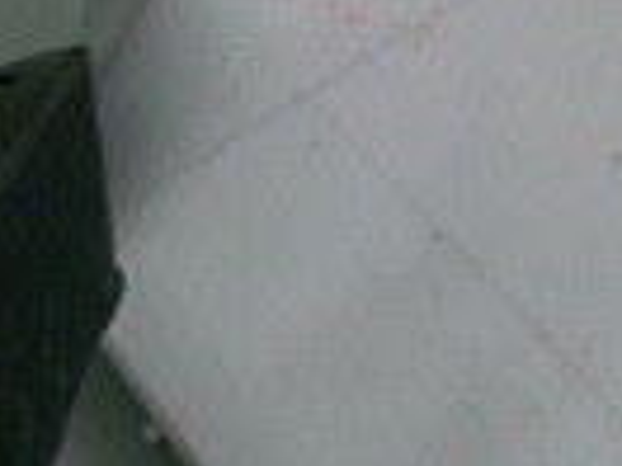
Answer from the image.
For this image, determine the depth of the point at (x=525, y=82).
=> 220 mm
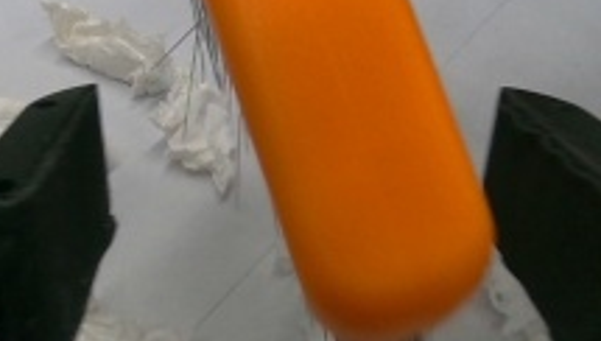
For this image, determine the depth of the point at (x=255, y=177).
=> 222 mm
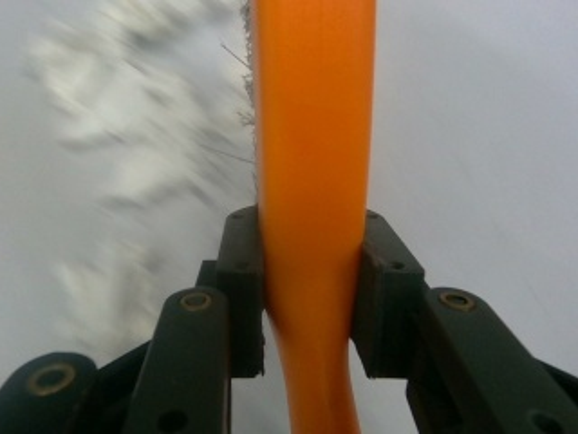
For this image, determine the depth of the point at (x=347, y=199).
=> 80 mm
